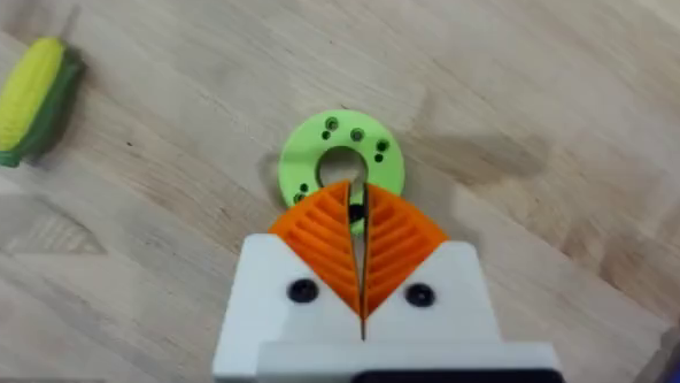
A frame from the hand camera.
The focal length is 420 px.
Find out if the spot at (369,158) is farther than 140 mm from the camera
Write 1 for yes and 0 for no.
1
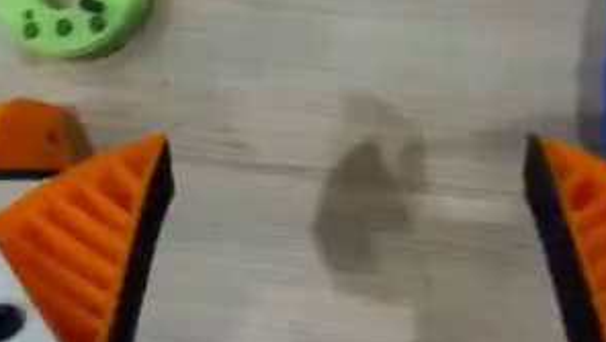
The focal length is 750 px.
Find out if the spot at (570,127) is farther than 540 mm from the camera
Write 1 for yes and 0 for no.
0
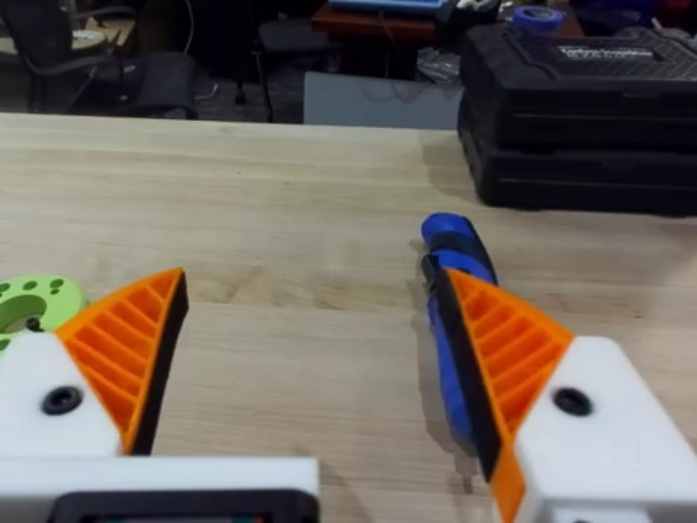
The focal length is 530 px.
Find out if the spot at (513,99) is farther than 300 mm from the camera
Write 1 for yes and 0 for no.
1
